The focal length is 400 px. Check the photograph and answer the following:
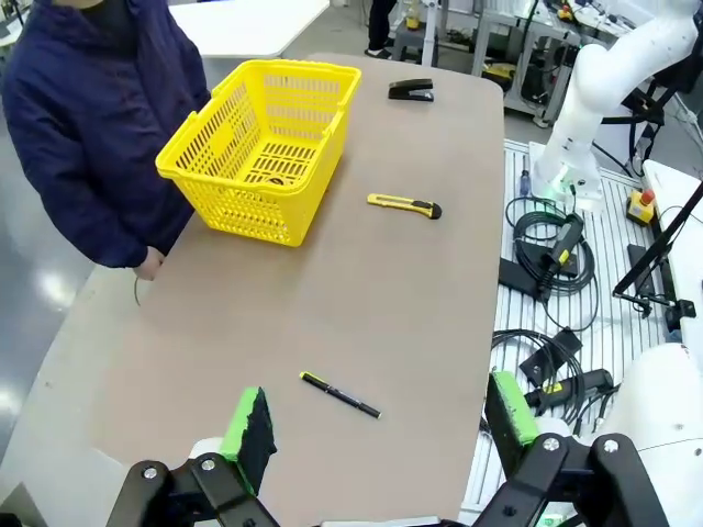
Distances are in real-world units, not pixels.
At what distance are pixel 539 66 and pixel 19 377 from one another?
3699 mm

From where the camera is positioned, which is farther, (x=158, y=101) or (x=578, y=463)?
(x=158, y=101)

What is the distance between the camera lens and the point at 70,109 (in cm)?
54.1

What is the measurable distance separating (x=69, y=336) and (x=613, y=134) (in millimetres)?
3129

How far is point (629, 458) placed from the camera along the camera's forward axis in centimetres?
7.4

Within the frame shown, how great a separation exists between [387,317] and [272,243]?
0.248 metres

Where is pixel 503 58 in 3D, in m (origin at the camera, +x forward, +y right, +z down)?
(2.402, 1.087, -1.468)

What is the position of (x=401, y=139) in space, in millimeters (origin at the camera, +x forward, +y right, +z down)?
(872, 118, -288)

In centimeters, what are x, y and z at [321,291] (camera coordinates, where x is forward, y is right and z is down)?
(66.0, -4.8, 4.2)

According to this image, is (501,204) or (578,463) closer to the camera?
(578,463)

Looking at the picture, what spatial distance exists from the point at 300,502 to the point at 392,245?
17.88 inches

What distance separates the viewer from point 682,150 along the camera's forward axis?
2326 mm

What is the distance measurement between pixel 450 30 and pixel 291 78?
2.928 m

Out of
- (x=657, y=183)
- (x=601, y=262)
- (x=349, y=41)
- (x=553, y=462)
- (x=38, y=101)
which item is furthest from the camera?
(x=349, y=41)

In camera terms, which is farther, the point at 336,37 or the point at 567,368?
the point at 336,37

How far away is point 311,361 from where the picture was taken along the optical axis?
593 millimetres

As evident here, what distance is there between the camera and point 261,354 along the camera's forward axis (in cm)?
59.9

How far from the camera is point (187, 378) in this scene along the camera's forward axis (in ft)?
1.882

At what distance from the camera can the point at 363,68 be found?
3.469ft

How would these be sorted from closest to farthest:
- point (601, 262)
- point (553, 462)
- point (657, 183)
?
1. point (553, 462)
2. point (601, 262)
3. point (657, 183)

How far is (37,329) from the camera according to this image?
156.1 cm

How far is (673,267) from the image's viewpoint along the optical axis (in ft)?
2.524

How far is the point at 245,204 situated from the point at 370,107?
51.4cm
